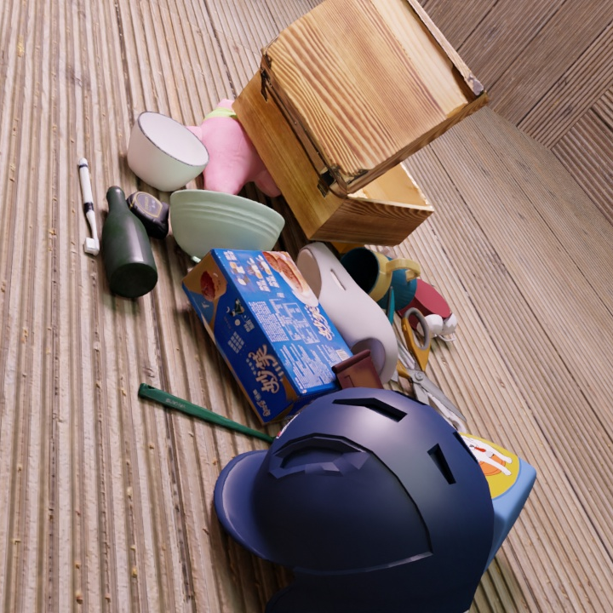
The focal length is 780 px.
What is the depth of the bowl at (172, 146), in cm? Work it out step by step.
Edge pixels: (131, 129), (204, 170)
True size ≈ 11.9 cm
Apparent size = √((204 − 131)² + (170 − 129)²) = 84 px
Distance = focal length × true size ÷ apparent size = 780 × 11.9 ÷ 84 = 110.5 cm
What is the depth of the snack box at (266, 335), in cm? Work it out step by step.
Edge pixels: (213, 248), (306, 404)
True size ≈ 21.8 cm
Apparent size = √((306 − 213)² + (404 − 248)²) = 182 px
Distance = focal length × true size ÷ apparent size = 780 × 21.8 ÷ 182 = 93.4 cm
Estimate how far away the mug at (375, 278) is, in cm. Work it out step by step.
Edge pixels: (341, 257), (418, 277)
True size ≈ 12.0 cm
Apparent size = √((418 − 341)² + (277 − 257)²) = 80 px
Distance = focal length × true size ÷ apparent size = 780 × 12.0 ÷ 80 = 117.0 cm
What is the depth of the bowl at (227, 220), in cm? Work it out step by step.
Edge pixels: (169, 222), (284, 222)
True size ≈ 14.9 cm
Apparent size = 284 − 169 = 115 px
Distance = focal length × true size ÷ apparent size = 780 × 14.9 ÷ 115 = 101.1 cm
